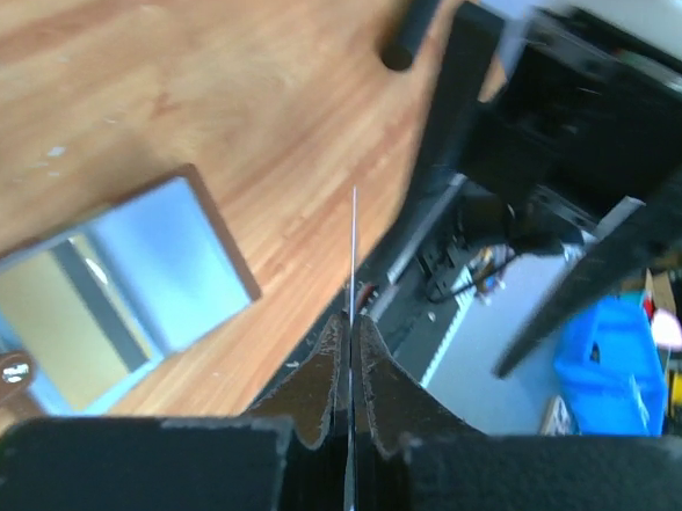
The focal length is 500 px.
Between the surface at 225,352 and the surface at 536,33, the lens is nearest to the surface at 536,33.
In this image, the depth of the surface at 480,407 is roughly 615 millimetres.
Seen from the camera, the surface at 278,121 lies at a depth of 407 millimetres.
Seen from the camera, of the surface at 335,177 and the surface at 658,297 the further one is the surface at 658,297.
